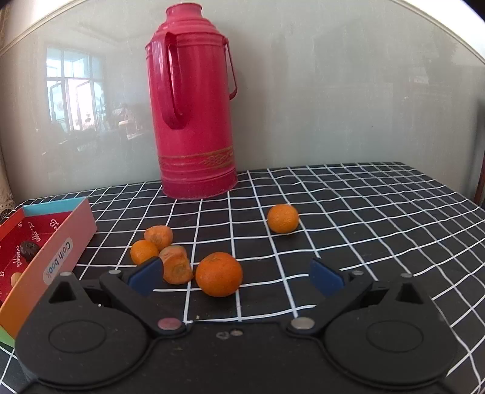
- For a 2.7 cm opening, is the smaller orange narrow enough?
a. No b. Yes
- a. No
- Which is the more distant of the bench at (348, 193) and the smaller orange?
a. the bench b. the smaller orange
- a. the bench
- what depth is the tall red thermos at
a. 101.3 cm b. 56.4 cm c. 31.4 cm d. 181.9 cm
- c. 31.4 cm
